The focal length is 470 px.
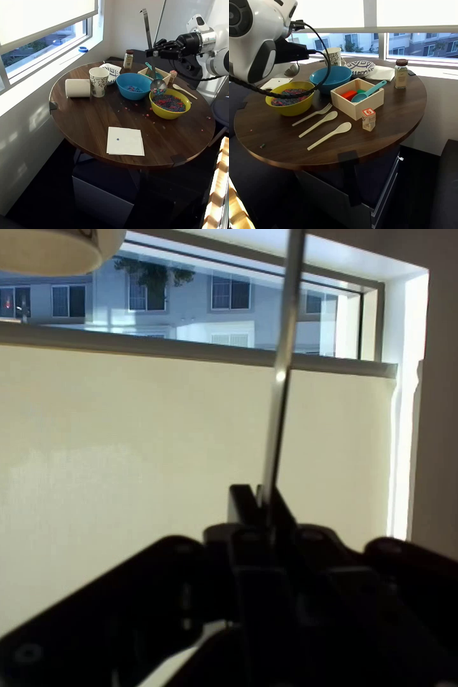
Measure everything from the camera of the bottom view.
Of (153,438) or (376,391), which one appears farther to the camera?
(376,391)

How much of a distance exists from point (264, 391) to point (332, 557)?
0.97 meters

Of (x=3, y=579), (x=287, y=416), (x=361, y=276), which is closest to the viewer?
(x=3, y=579)

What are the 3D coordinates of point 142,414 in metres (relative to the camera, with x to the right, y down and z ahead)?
(-0.169, -0.085, 0.894)

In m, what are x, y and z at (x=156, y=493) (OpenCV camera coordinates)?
(-0.147, 0.072, 0.935)

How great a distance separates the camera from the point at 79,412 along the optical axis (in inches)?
32.15

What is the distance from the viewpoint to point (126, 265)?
100.6 centimetres

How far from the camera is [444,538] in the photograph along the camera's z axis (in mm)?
1463

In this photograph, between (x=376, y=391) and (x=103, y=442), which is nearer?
(x=103, y=442)

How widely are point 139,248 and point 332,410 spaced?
1.966 feet

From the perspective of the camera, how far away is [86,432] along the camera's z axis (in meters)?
0.83

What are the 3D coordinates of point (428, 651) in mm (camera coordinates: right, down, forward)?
(32, 32, 81)

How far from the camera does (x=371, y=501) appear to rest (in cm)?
135.5

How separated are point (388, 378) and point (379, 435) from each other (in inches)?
6.13

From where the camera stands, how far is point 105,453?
856 mm

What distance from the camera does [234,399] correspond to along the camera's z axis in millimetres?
1027

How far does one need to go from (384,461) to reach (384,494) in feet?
0.31

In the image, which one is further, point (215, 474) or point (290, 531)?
point (215, 474)

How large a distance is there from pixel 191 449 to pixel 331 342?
719 millimetres

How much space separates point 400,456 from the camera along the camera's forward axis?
1370 millimetres

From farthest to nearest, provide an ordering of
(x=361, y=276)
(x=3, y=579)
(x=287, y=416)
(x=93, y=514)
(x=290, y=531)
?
(x=361, y=276) → (x=287, y=416) → (x=93, y=514) → (x=3, y=579) → (x=290, y=531)

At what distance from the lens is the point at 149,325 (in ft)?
3.44

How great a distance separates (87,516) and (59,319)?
40.2cm
